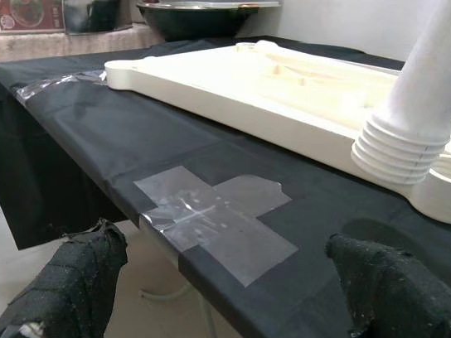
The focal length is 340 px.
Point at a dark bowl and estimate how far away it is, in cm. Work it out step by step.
Location: (176, 24)
Endpoints: (146, 21), (241, 25)
Apparent size = sqrt((241 - 146)^2 + (25 - 21)^2) = 95 px
Physical size: about 26.2 cm
Distance from the camera = focal length * physical size / apparent size = 340 * 26.2 / 95 = 93.8 cm
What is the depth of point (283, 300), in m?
0.192
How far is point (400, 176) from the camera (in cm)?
21.6
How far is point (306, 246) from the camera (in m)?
0.232
